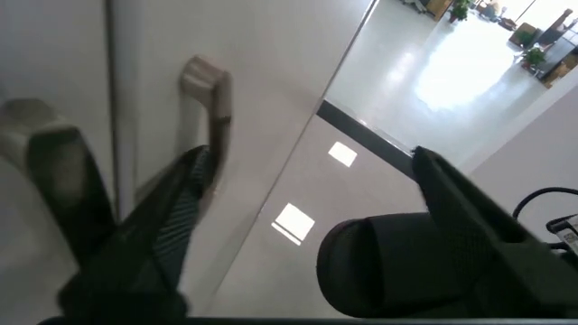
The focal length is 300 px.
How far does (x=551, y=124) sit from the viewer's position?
1162 millimetres

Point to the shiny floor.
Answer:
(433, 81)

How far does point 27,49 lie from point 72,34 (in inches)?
0.42

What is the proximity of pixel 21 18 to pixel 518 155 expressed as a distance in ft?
5.219

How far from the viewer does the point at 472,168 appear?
1378mm

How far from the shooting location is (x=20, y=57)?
0.224 ft

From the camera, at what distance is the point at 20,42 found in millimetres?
67

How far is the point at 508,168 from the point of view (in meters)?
1.296

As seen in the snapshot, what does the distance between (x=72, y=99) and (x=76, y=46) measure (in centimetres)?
1.6

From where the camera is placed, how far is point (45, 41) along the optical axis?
7.1 centimetres

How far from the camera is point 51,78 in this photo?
7.6 centimetres

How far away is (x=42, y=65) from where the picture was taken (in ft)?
0.240

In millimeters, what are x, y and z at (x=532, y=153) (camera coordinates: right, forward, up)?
(1025, 1225, 61)

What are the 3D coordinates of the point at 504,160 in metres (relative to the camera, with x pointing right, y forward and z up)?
(0.956, 1.293, 0.032)
